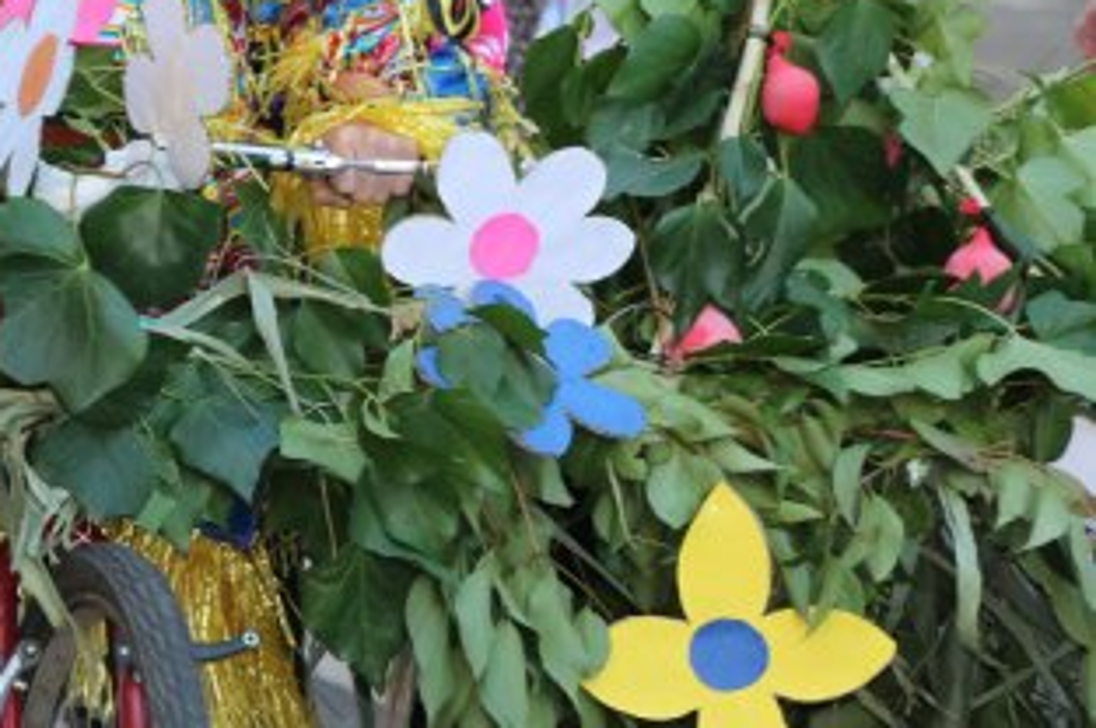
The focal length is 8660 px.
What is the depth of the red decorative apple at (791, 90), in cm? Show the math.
Endpoints: (789, 36), (777, 130)
Actual size ≈ 10.4 cm
Size in pixels = √((789 - 777)² + (130 - 36)²) = 95 px
Distance from the camera = focal length × actual size / size in pixels = 8660 × 10.4 / 95 = 948.0 cm
